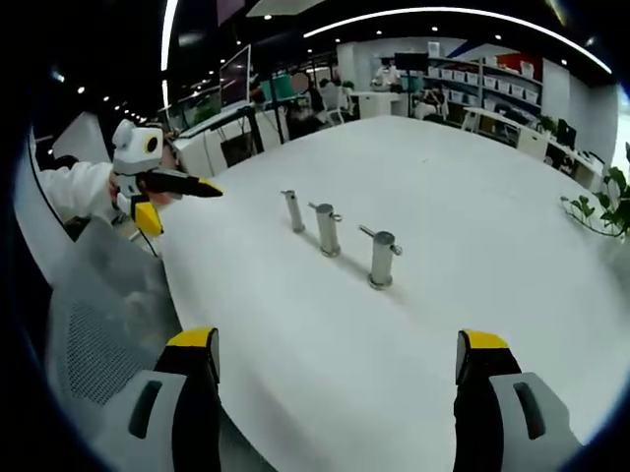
Tell me how far into the scene the point at (448,372) sits, measured from the camera.
Answer:
135 mm
What depth does the camera see the point at (238,100) at?
Answer:
606 mm
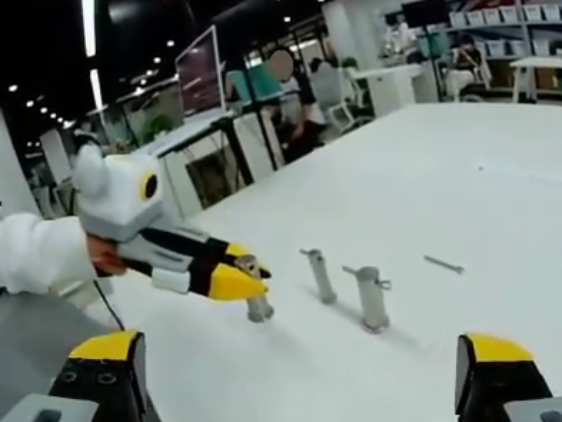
Tell me how far into the scene the point at (471,56) sits, measured from the camera.
Answer:
3573 mm
What depth does the camera see the point at (76,15) at?
Answer:
2573 mm
